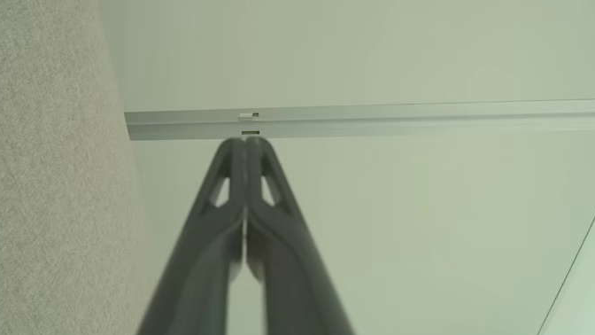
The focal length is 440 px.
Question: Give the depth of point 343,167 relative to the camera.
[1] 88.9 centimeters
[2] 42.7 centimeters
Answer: [1] 88.9 centimeters

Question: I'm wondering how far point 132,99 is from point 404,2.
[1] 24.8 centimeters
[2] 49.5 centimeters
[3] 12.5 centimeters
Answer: [2] 49.5 centimeters

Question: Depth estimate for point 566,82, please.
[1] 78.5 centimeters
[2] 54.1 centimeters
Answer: [1] 78.5 centimeters

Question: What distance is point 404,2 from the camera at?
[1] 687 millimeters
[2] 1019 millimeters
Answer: [1] 687 millimeters

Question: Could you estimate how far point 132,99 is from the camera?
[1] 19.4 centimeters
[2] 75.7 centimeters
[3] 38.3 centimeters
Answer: [2] 75.7 centimeters

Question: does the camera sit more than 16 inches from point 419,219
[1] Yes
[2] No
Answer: [1] Yes

